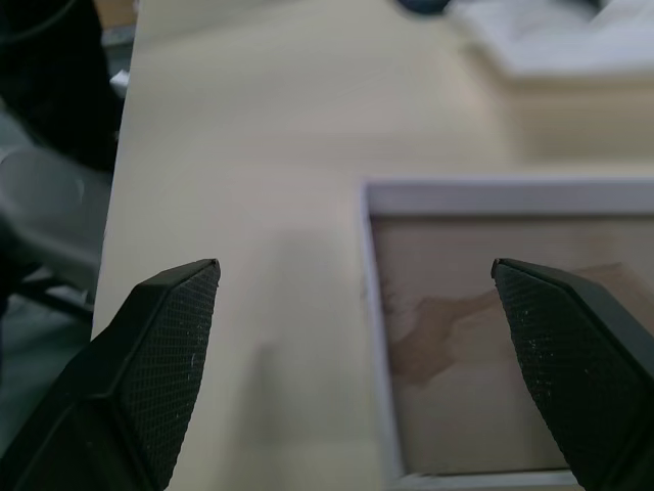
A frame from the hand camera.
[request] please estimate depth for point (x=568, y=438)
A rough figure will do.
[reply] About 3 inches.
[request] Measure the straight-line distance from point (x=588, y=343) to point (x=422, y=390). A rough figure will do.
[reply] About 2 inches.
[request] Tell me how far into the scene point (x=582, y=369) sits, measured from the camera. A rough figure will do.
[reply] About 3 inches.
[request] Please give distance of point (x=507, y=270) from point (x=570, y=293). A rough figure will do.
[reply] About 1 inch.
[request] Next, the distance between point (x=568, y=438) and point (x=181, y=325). A rough figure will do.
[reply] About 3 inches.
[request] Point (x=507, y=270) is how far from the camera? A rough figure will do.
[reply] About 4 inches.
